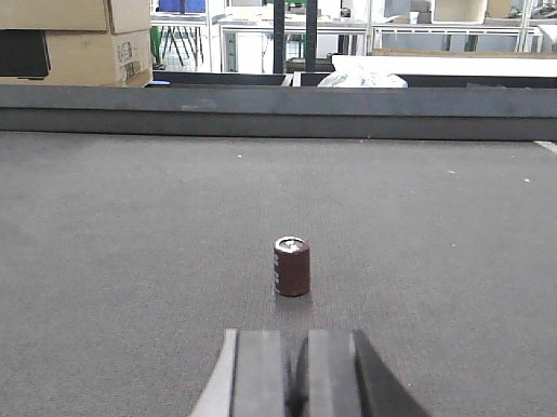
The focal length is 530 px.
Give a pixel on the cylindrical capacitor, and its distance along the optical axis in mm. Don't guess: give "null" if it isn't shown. (292,266), 419 millimeters
